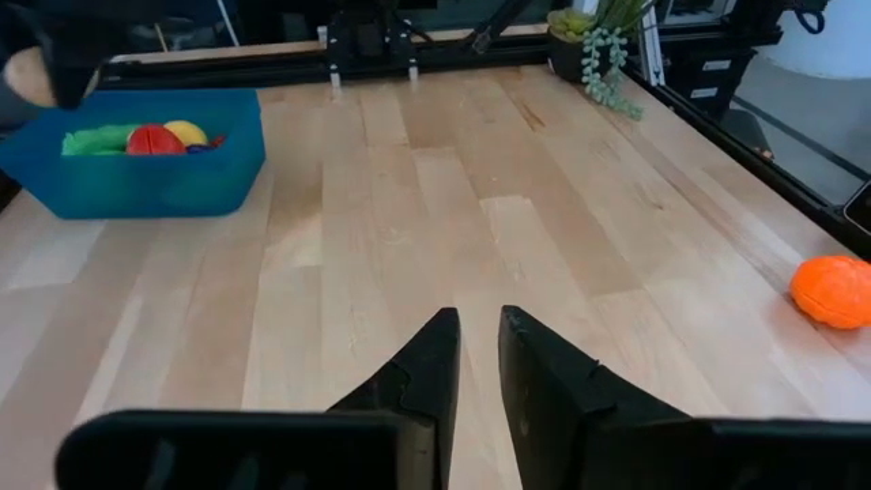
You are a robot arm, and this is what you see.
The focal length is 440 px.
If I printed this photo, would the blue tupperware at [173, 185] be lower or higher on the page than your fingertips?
In the photo, the blue tupperware at [173, 185] appears higher than the fingertips.

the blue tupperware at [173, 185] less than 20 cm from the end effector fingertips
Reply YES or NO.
NO

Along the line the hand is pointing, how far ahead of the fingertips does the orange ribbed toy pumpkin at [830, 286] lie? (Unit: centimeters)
About 16.3 cm.

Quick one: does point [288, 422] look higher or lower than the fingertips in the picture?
Point [288, 422] is lower in the picture.

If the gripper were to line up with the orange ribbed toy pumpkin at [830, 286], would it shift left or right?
Pretty sure it's right.

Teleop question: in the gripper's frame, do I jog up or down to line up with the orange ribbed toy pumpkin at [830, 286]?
Move the gripper down.

